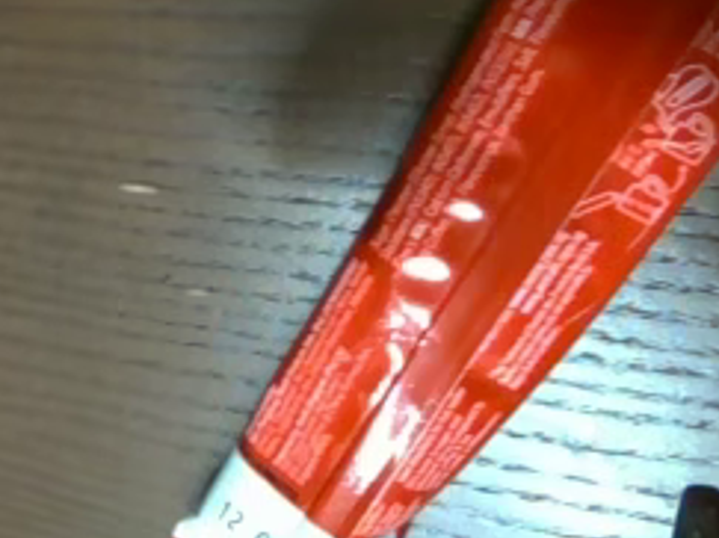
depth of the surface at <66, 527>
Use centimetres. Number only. 17.4
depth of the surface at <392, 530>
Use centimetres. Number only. 13.8
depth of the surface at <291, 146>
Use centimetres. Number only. 12.9
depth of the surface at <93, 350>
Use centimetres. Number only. 15.5
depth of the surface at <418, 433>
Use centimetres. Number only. 12.7
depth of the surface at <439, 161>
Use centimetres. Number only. 11.2
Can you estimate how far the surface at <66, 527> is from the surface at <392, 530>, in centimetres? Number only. 6.9
